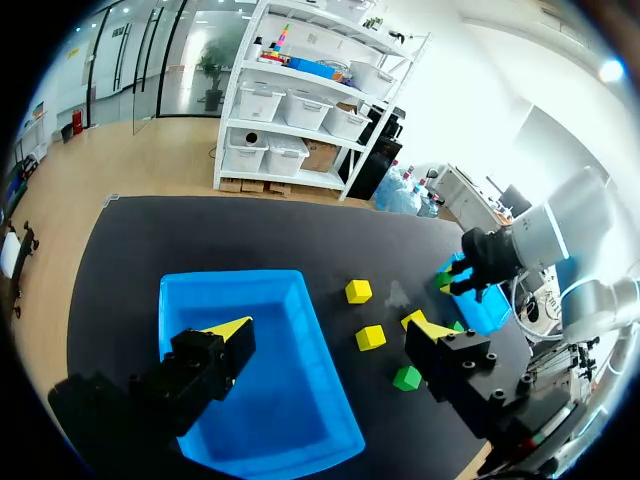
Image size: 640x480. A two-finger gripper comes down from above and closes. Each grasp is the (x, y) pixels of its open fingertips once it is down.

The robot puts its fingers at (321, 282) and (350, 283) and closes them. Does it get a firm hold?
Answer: No

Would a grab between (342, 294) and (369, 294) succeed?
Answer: Yes

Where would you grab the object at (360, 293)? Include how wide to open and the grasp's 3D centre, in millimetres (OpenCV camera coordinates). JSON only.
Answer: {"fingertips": [[350, 279], [359, 310]], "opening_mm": 59, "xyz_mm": [42, 84, 345]}

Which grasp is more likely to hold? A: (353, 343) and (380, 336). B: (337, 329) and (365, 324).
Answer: A

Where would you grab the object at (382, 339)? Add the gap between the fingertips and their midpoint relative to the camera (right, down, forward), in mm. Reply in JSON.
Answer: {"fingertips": [[362, 318], [372, 363]], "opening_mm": 75, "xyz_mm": [58, 147, 294]}

